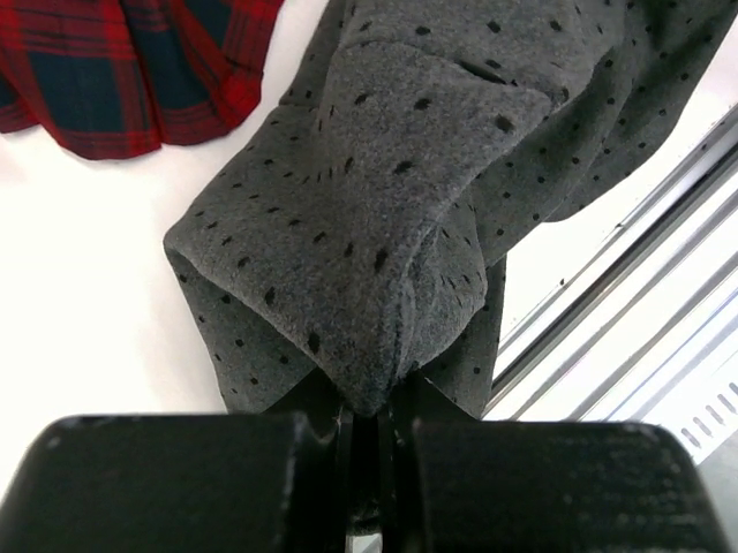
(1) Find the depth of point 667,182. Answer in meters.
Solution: It's roughly 0.298 meters from the lens.
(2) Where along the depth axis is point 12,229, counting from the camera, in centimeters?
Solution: Maybe 30.0 centimeters.
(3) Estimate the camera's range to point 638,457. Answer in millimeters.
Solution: 32 millimeters or so.
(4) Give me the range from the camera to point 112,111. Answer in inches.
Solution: The camera is 10.5 inches from point 112,111.
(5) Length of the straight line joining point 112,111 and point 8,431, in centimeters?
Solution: Straight line: 23.0 centimeters.
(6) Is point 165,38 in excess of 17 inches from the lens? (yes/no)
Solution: No
